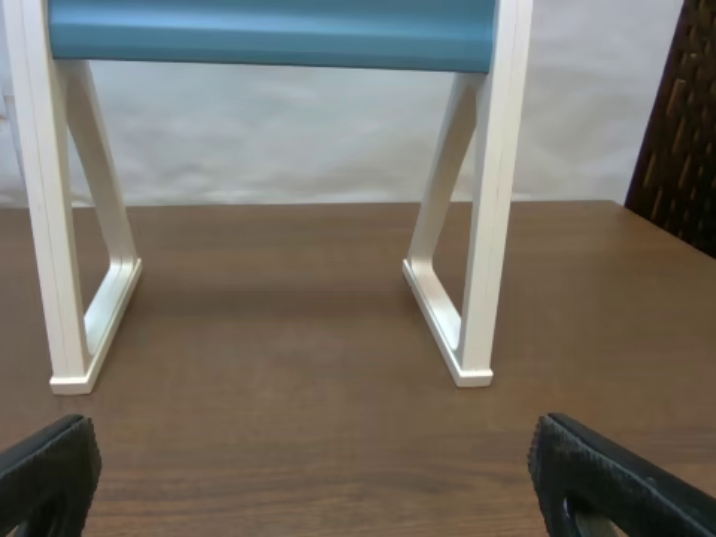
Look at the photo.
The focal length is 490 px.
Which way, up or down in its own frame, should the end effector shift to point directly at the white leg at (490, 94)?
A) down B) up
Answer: B)
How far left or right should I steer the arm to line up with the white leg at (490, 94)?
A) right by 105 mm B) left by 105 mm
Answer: A)
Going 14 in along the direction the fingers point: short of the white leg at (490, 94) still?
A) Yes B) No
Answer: B)
